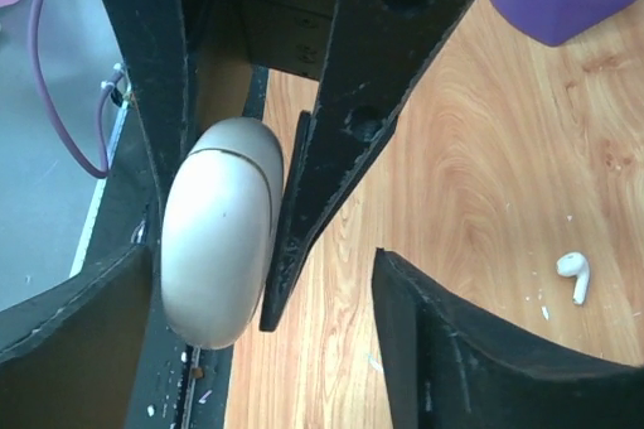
What's the horizontal offset of the white earbud at pixel (571,263) from the tool tip in this view? Measure in centimetres. Round it. Digits only. Positive means left.
-19

Guess how far the white charging case at pixel (226,193) is from the lens. Measure in centimetres. Round it. Digits only.
11

I need the approach-axis distance from the fingertips to the white earbud at pixel (571,263). Measure in centimetres. Round it. Digits only.
10

